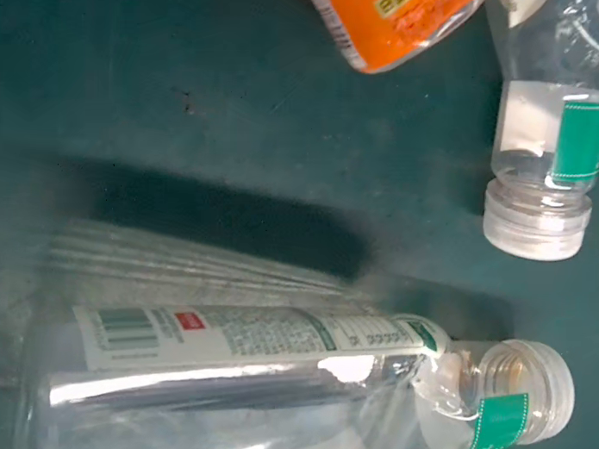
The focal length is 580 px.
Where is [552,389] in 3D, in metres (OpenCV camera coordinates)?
(0.104, 0.063, 0.229)

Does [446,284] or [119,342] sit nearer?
[119,342]

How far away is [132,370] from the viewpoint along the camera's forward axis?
152mm

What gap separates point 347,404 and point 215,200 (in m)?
0.079

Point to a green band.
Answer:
(502,424)

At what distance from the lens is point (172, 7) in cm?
18.6

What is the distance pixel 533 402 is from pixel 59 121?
196mm

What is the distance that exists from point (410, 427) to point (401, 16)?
122 millimetres

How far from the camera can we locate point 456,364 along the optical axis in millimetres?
207

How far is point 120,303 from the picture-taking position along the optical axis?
0.685 feet

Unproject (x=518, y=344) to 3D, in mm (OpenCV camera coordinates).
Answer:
(95, 48, 243)

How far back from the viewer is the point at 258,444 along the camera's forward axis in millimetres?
168

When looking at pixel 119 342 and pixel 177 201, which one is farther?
pixel 177 201

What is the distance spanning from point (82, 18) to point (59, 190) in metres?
0.050

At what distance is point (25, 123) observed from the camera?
0.185 m

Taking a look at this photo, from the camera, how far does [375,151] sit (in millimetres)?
220

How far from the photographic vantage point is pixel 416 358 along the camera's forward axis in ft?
0.616

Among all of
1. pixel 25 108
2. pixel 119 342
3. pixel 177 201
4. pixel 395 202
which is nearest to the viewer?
pixel 119 342
